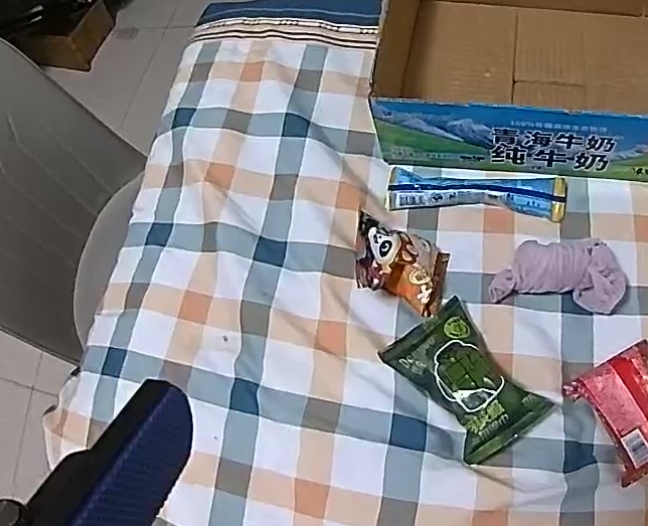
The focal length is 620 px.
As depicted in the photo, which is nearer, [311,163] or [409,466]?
[409,466]

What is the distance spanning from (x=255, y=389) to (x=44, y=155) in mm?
601

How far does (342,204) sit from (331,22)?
0.26m

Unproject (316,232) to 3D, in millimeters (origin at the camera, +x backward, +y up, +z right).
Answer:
(-591, 29, -7)

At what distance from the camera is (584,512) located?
0.44m

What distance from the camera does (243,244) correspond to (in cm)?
59.9

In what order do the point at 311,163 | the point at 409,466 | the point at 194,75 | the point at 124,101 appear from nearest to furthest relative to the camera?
the point at 409,466
the point at 311,163
the point at 194,75
the point at 124,101

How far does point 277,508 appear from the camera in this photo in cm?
48.6

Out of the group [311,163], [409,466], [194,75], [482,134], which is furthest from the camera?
[194,75]

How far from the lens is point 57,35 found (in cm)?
179.6

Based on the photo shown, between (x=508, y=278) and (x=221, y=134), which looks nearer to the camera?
(x=508, y=278)

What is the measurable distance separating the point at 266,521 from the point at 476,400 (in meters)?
0.20

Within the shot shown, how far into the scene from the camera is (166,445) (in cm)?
11.0

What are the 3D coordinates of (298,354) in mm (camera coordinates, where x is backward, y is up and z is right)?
(-539, -80, -24)

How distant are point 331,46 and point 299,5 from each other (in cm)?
9.6

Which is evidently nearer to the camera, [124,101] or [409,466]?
[409,466]

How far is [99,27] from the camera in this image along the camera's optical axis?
1878mm

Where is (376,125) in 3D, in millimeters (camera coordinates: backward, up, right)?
(-550, 125, 47)

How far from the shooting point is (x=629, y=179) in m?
0.55

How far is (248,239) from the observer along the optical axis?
601 mm

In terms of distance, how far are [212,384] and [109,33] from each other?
69.09 inches

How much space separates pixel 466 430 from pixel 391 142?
10.71 inches

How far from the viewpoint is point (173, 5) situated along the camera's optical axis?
1929mm
